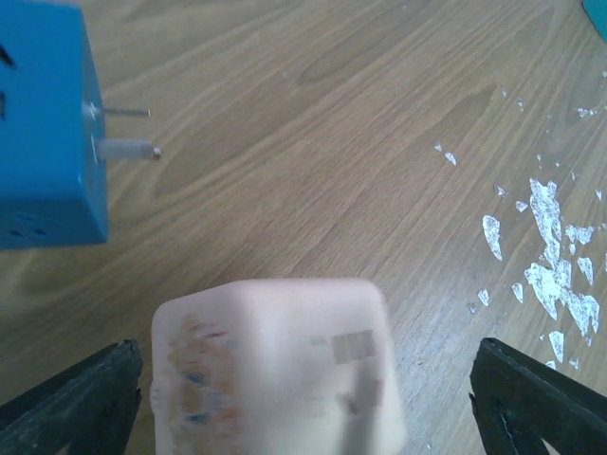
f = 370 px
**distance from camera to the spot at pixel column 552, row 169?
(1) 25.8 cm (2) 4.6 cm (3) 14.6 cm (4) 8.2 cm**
1

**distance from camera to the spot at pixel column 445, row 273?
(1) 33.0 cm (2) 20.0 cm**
2

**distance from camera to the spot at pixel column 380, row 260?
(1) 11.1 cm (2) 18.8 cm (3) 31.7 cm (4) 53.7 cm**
2

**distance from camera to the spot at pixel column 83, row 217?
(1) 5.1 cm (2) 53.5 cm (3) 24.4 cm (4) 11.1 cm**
4

